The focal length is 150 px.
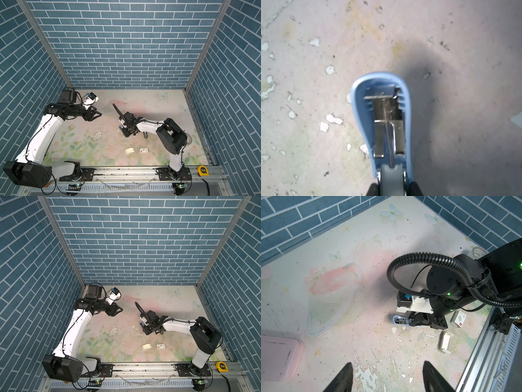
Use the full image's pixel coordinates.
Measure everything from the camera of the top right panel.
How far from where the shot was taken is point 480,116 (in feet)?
0.30

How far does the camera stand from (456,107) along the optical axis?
0.10 metres

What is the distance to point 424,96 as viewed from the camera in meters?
0.10

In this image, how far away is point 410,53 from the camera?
0.10m

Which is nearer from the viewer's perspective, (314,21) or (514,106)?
(514,106)

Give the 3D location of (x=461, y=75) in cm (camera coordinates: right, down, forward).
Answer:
(4.3, -1.3, 9.5)

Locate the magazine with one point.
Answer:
(388,130)

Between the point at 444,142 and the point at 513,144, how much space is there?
0.04 meters

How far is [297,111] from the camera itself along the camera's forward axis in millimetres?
122

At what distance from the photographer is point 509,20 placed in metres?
0.09

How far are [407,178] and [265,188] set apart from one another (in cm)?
13.2

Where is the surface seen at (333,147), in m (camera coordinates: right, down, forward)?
(-0.044, 0.035, 0.116)

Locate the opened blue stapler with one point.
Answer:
(382, 111)

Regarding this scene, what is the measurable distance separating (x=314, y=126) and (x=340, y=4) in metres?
0.09

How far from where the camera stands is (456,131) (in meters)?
0.10

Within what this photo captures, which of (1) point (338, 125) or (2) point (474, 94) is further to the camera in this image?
(1) point (338, 125)

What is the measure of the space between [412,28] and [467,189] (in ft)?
0.33

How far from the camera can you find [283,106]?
4.93 inches
